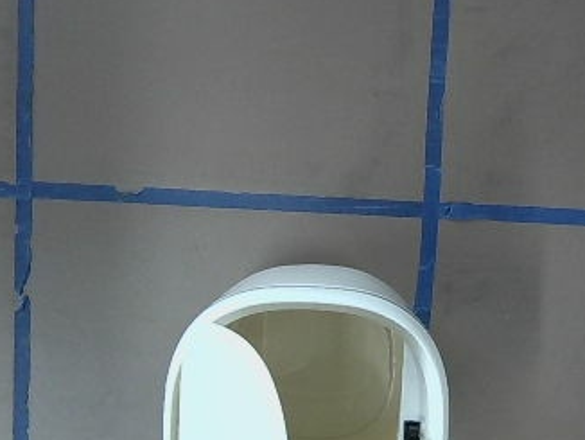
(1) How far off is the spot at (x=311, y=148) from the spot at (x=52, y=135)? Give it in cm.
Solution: approximately 15.1cm
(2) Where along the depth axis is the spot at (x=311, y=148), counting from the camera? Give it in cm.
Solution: approximately 49.4cm
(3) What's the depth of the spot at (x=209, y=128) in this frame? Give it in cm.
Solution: approximately 49.7cm
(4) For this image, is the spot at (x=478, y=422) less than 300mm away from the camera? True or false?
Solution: false
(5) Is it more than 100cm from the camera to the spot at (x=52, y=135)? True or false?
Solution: false
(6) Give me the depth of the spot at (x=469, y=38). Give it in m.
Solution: approximately 0.483m
